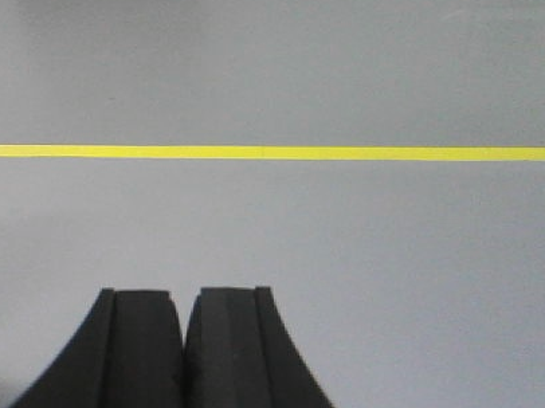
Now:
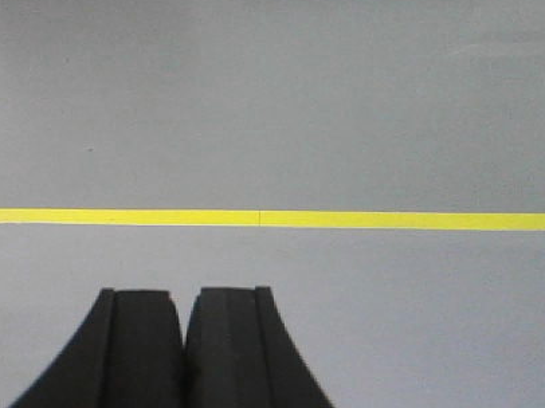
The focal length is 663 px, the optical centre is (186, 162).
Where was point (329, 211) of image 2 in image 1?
[323, 146]
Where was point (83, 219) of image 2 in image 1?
[106, 153]
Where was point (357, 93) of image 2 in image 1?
[353, 51]
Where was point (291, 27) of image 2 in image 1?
out of view
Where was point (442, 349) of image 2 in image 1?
[415, 250]
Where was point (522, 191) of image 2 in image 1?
[496, 129]
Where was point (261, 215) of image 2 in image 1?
[263, 149]
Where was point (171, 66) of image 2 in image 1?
[184, 29]
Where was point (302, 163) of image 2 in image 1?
[301, 108]
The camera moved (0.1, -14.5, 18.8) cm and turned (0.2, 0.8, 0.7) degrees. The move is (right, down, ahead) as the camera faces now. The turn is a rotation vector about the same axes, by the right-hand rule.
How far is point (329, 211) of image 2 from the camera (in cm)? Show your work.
In image 1: (323, 146)
Lens distortion: small
Corrected for the turn = (323, 146) rotated by (-0.2, -0.8, -0.7) degrees = (313, 147)
Parallax in y = 147 - 211 = -64 px
Pixels from centre = 147 - 162 = -15 px
Depth = (focal length * move down - pixels from centre * move ahead) / parallax = (663 * (-14.5) - (-15) * 18.8) / (-64) = (-9613.5 - (-282)) / (-64) = -9331.5 / (-64) = 145.8 cm
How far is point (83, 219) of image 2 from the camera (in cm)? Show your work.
In image 1: (106, 153)
Lens distortion: small
Corrected for the turn = (106, 153) rotated by (-0.2, -0.8, -0.7) degrees = (97, 156)
Parallax in y = 156 - 219 = -63 px
Pixels from centre = 156 - 162 = -6 px
Depth = (focal length * move down - pixels from centre * move ahead) / parallax = (663 * (-14.5) - (-6) * 18.8) / (-63) = (-9613.5 - (-112.8)) / (-63) = -9500.7 / (-63) = 150.8 cm
